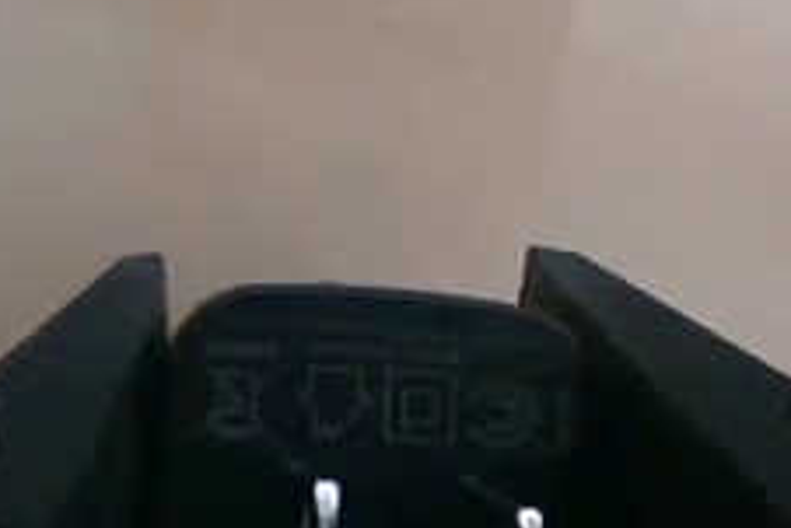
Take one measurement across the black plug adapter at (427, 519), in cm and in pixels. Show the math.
Actual size ≈ 3.1 cm
Opposite edges: (152, 519), (582, 519)
Size in the image = 582 − 152 = 430 px
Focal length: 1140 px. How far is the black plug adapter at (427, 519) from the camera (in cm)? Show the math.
Distance from the camera = focal length × actual size / size in the image = 1140 × 3.1 / 430 = 8.2 cm
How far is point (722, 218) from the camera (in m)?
0.155
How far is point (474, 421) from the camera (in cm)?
8.2
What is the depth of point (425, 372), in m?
0.082
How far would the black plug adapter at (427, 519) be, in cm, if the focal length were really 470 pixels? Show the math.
Distance from the camera = focal length × actual size / size in the image = 470 × 3.1 / 430 = 3.4 cm
